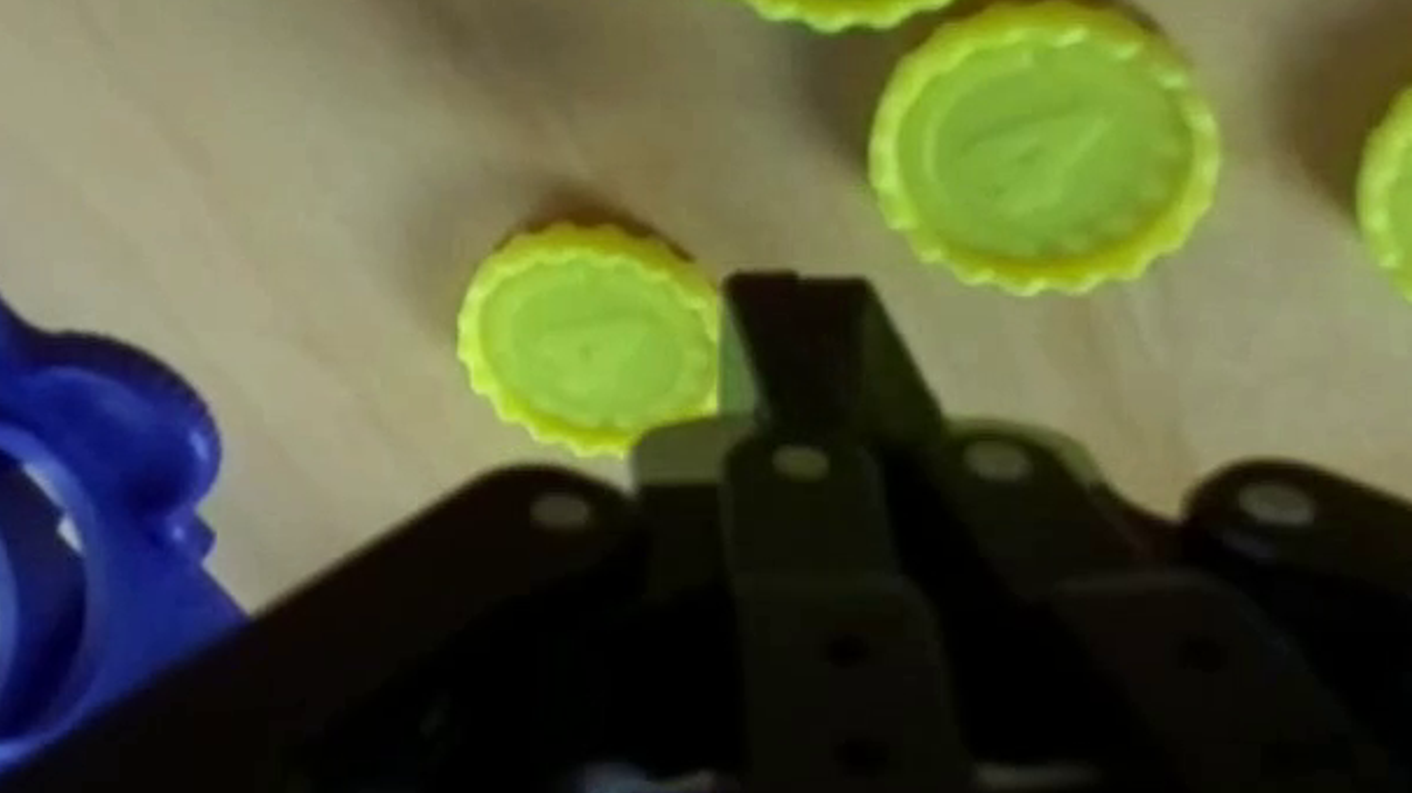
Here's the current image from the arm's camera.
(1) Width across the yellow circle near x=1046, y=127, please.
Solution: Best guess: 31mm.
